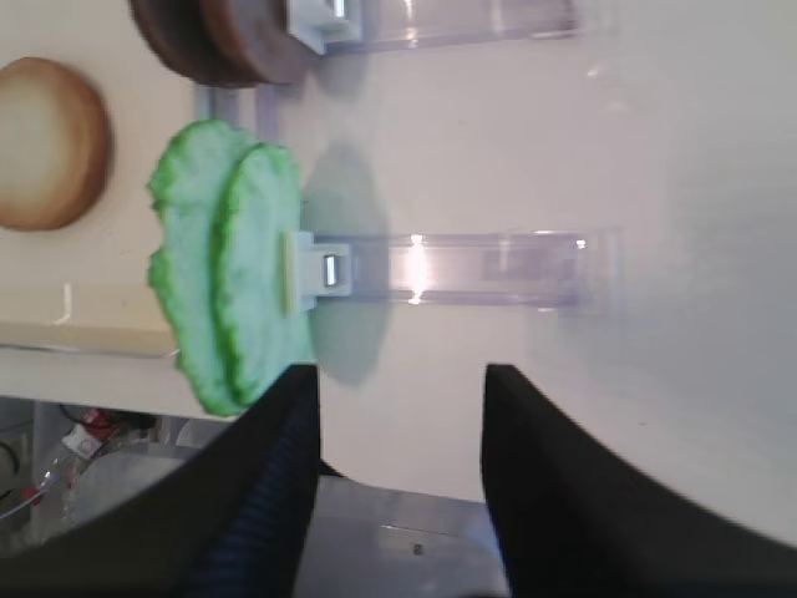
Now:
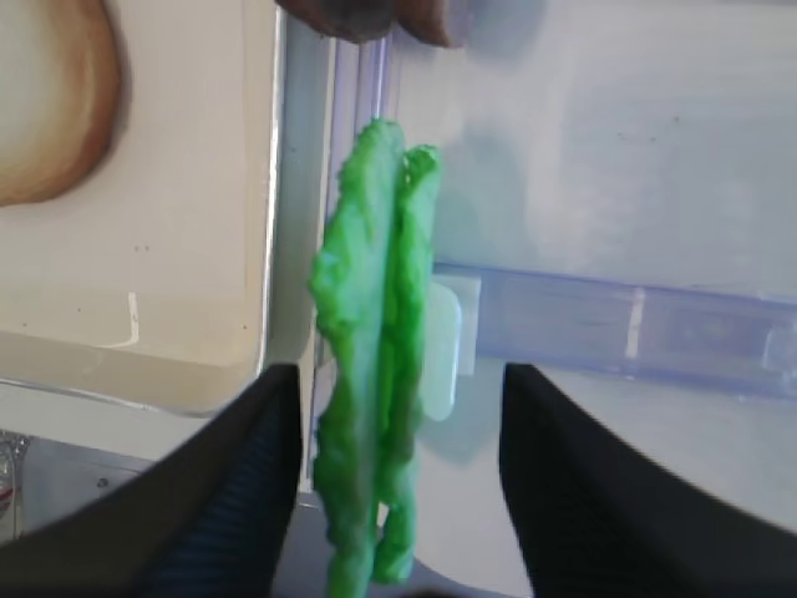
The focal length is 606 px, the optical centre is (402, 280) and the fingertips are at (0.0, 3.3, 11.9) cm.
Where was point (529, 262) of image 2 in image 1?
[385, 229]
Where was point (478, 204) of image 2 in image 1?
[343, 193]
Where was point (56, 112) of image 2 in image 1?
[67, 163]
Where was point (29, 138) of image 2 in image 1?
[49, 182]
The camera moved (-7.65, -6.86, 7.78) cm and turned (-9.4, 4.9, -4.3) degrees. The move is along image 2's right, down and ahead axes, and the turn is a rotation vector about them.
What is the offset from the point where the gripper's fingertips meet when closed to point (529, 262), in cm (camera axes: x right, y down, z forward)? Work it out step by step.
Match in image 1: (385, 229)
Lens distortion: small
Without the rotation = (385, 229) rotated by (9.4, -4.9, 4.3) degrees = (339, 123)
Disparity in x = 339 - 529 = -190 px
Pixels from centre = 339 - 402 = -63 px
Depth = (focal length * move right - pixels from centre * move ahead) / disparity = (606 * (-7.65) - (-63) * 7.78) / (-190) = (-4635.9 - (-490.14)) / (-190) = -4145.76 / (-190) = 21.8 cm
Right of the camera = (x - centre x) * depth / focal length = (529 - 402) * 21.8 / 606 = 4.6 cm
Down from the camera = (y - centre y) * depth / focal length = (262 - 280) * 21.8 / 606 = -0.6 cm
Offset = (right, down, depth) - fingertips = (4.6, -0.6, 21.8) - (0.0, 3.3, 11.9) = (4.6, -3.9, 9.9) cm
Between the fingers? no
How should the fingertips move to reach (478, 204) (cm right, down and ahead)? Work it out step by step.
Match in image 1: (343, 193)
Lens distortion: small
Without the rotation = (343, 193) rotated by (9.4, -4.9, 4.3) degrees = (298, 80)
Disparity in x = 298 - 478 = -180 px
Pixels from centre = 298 - 402 = -104 px
Depth = (focal length * move right - pixels from centre * move ahead) / disparity = (606 * (-7.65) - (-104) * 7.78) / (-180) = (-4635.9 - (-809.12)) / (-180) = -3826.78 / (-180) = 21.3 cm
Right of the camera = (x - centre x) * depth / focal length = (478 - 402) * 21.3 / 606 = 2.7 cm
Down from the camera = (y - centre y) * depth / focal length = (204 - 280) * 21.3 / 606 = -2.7 cm
Offset = (right, down, depth) - fingertips = (2.7, -2.7, 21.3) - (0.0, 3.3, 11.9) = (2.7, -6.0, 9.4) cm
Between the fingers? no
